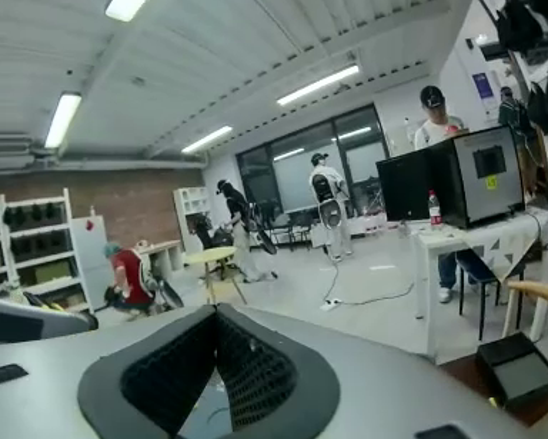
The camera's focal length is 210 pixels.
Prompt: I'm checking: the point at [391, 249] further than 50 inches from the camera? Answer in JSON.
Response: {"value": true}

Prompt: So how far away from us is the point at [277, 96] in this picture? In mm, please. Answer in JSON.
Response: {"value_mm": 3527}

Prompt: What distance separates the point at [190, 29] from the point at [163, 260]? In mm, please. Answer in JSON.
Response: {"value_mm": 3885}

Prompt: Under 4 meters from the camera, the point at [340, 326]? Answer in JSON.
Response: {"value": true}

